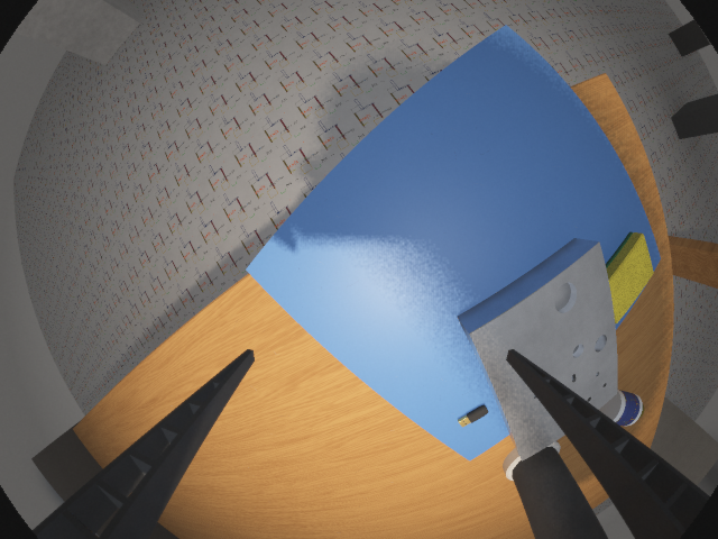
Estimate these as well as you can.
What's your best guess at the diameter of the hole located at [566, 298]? about 2.8 cm
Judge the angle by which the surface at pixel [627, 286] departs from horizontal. about 0 deg
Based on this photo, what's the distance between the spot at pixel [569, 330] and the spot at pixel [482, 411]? about 12.8 cm
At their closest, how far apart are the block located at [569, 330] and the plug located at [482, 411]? about 1.3 cm
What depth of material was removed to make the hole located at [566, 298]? about 0.9 cm
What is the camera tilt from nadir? about 12 deg
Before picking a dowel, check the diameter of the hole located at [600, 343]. about 2.0 cm
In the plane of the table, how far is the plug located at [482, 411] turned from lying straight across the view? about 37 deg
